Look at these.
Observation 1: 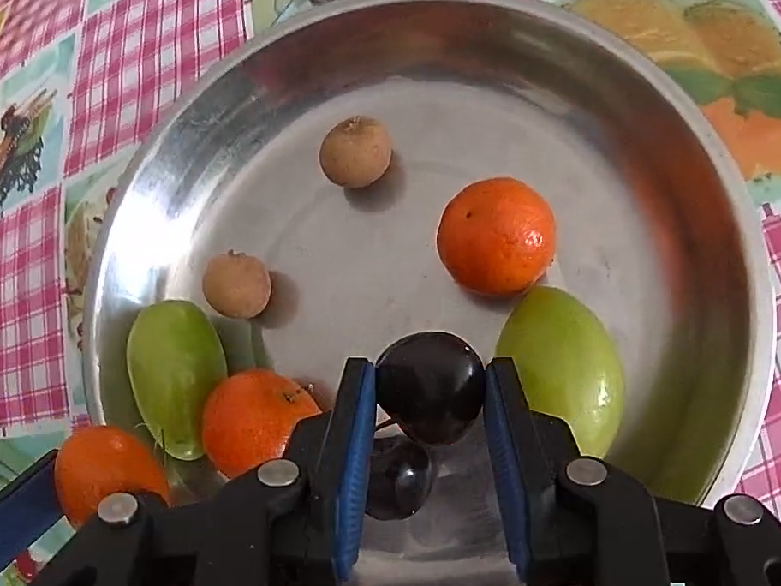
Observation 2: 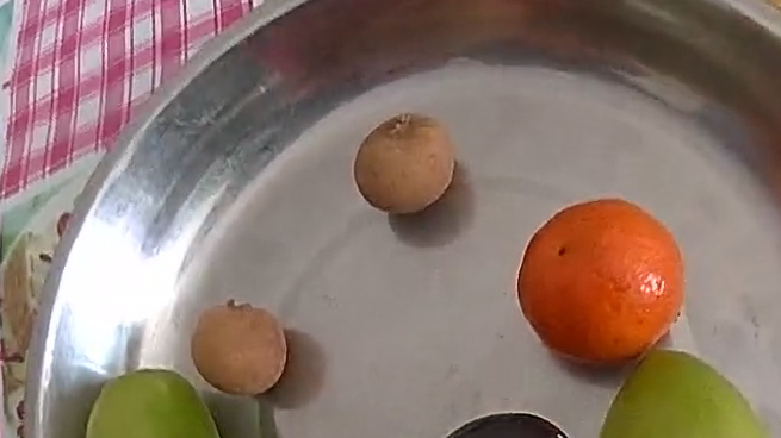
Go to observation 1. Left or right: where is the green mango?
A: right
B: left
A
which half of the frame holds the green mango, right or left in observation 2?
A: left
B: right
B
